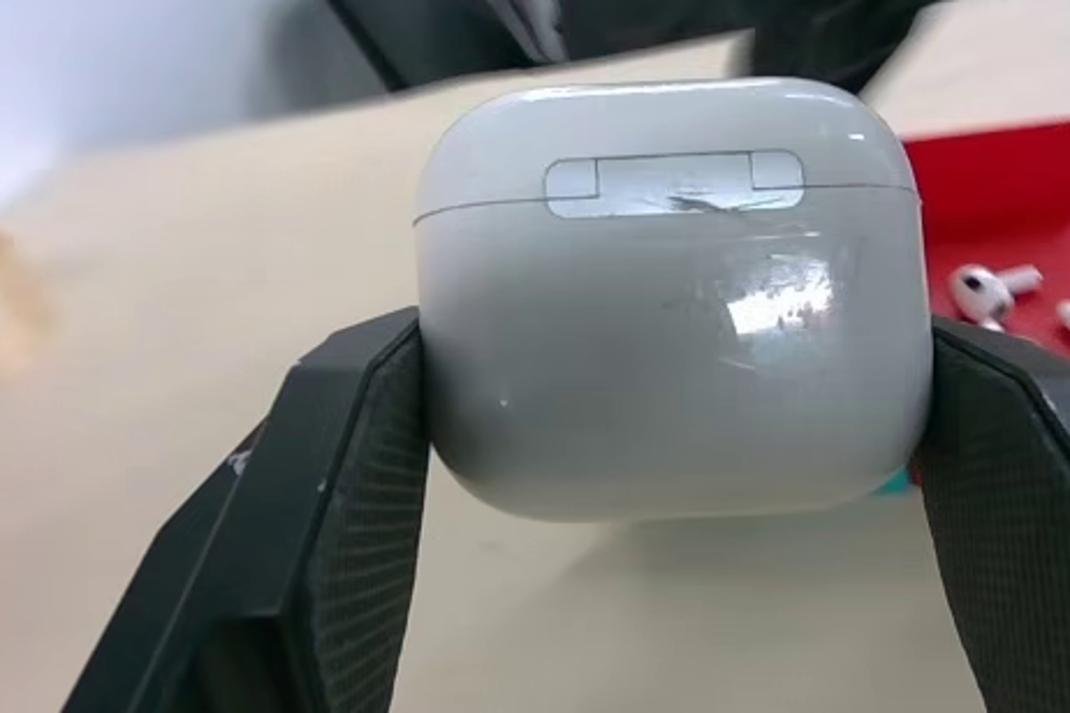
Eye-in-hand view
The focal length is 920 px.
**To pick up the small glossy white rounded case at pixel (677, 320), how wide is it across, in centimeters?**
About 5.0 cm

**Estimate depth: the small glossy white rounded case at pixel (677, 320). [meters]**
About 0.088 m

